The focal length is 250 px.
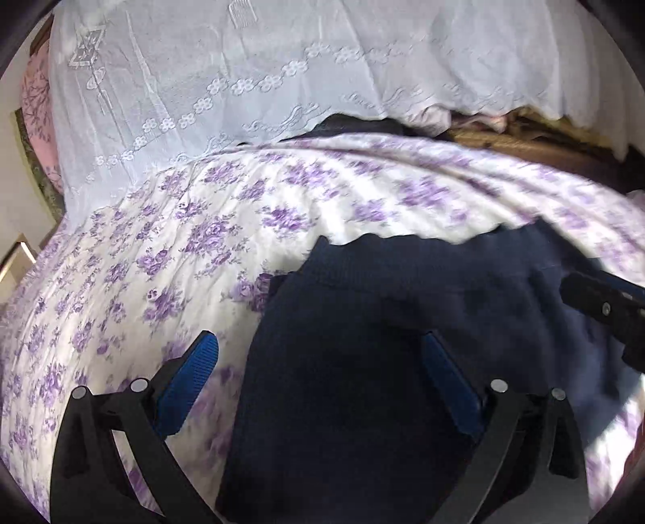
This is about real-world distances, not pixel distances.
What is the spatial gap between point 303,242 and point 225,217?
0.106 m

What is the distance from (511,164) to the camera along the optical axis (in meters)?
0.254

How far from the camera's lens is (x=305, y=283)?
176mm

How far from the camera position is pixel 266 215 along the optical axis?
0.269m

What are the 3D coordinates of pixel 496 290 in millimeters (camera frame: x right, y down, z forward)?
(134, 19, 151)

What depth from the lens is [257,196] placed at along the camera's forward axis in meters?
0.296

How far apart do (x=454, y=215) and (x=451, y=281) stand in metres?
0.116

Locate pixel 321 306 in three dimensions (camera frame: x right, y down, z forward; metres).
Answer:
(0.002, 0.027, 0.161)

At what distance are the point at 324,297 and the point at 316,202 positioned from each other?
0.153 m

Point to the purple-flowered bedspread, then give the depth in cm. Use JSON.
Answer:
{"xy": [182, 250], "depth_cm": 25.3}

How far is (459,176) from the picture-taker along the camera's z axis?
10.67 inches

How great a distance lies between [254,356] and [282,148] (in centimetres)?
37.4

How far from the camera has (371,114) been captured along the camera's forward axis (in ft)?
1.472

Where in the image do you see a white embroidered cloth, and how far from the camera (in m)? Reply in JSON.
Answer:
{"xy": [242, 81], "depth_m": 0.404}

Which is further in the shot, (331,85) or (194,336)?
(331,85)

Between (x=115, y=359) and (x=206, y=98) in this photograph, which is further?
(x=206, y=98)

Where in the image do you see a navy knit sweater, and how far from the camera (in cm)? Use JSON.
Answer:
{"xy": [363, 363], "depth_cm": 13.1}

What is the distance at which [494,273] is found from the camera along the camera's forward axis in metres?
0.162

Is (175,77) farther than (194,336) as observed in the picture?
Yes

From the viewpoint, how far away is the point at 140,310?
0.194m
